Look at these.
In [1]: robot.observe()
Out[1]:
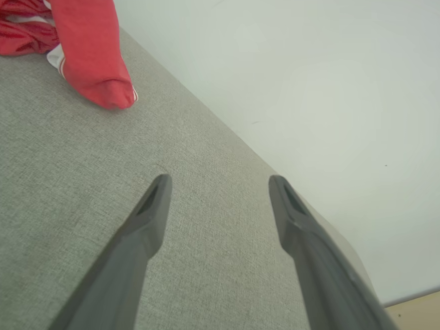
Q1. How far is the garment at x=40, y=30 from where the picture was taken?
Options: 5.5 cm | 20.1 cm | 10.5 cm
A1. 20.1 cm

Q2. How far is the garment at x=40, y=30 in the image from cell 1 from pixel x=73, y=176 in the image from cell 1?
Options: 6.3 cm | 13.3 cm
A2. 13.3 cm

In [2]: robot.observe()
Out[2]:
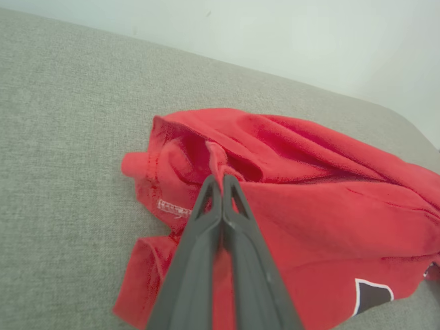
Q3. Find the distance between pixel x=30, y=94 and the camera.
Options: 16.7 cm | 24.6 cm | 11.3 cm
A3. 16.7 cm

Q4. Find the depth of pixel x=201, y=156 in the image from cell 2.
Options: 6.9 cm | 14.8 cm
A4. 14.8 cm

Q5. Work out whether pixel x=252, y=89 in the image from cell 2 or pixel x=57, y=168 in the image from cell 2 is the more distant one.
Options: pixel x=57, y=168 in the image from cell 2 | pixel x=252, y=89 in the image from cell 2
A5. pixel x=252, y=89 in the image from cell 2

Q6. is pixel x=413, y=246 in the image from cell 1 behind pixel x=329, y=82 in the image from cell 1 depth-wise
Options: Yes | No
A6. Yes

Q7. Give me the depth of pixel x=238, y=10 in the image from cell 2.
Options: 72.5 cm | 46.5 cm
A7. 46.5 cm

